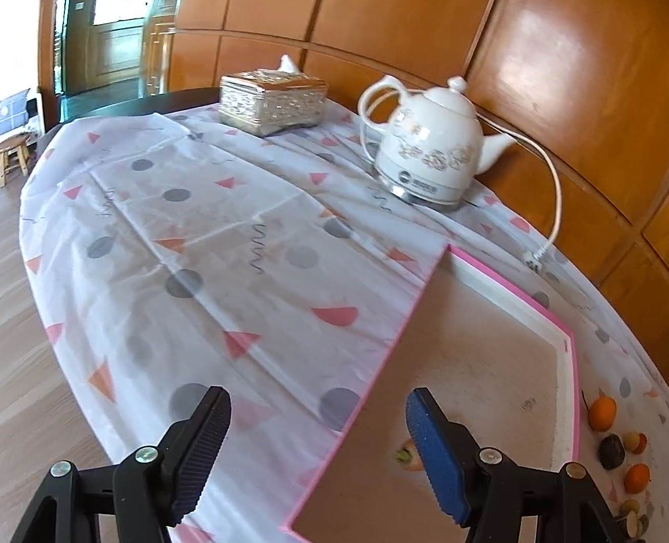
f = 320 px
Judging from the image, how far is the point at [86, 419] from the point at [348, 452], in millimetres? 187 millimetres
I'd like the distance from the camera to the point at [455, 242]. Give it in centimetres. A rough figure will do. 35 centimetres
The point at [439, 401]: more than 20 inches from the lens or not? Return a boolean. false
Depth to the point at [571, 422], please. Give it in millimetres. 197 millimetres
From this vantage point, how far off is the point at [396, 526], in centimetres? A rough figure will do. 14 centimetres
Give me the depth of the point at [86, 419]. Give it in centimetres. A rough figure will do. 16 centimetres
